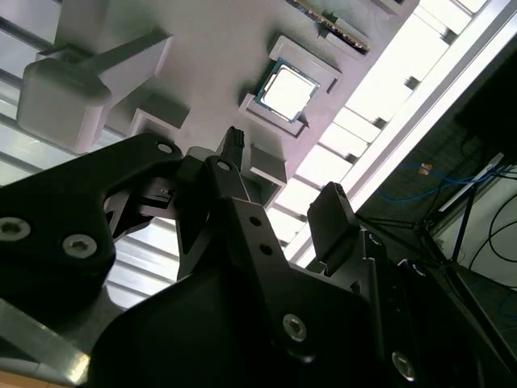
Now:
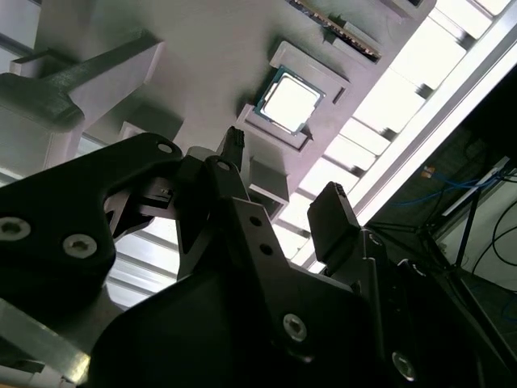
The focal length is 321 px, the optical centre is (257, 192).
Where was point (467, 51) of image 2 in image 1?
[449, 45]
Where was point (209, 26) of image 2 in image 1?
[214, 22]
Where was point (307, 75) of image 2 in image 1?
[303, 67]
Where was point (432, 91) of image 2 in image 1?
[418, 83]
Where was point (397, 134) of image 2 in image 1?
[386, 123]
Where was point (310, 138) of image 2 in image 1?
[306, 126]
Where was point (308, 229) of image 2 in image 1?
[305, 214]
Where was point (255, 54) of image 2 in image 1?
[256, 48]
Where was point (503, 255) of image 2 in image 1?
[500, 251]
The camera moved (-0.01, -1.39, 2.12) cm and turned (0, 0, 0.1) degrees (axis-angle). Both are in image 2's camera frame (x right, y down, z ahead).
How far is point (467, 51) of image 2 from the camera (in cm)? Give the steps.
Same point in image 1: (449, 45)
Lens distortion: small
With the camera's turn undone = (449, 45) rotated by (0, 0, -0.1) degrees = (449, 45)
Disparity in x = 449 - 467 = -18 px
Pixels from centre = 449 - 257 = 192 px
Depth = (focal length * move right - pixels from centre * move ahead) / disparity = (321 * (-0.01) - 192 * 2.12) / (-18) = (-3.21 - 407.04) / (-18) = -410.25 / (-18) = 22.8 cm
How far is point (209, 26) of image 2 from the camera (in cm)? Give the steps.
Same point in image 1: (214, 22)
Lens distortion: small
With the camera's turn undone = (214, 22) rotated by (0, 0, -0.1) degrees = (214, 22)
Disparity in x = 214 - 209 = 5 px, too small to triangulate
Depth by eye ≈ 20.9 cm
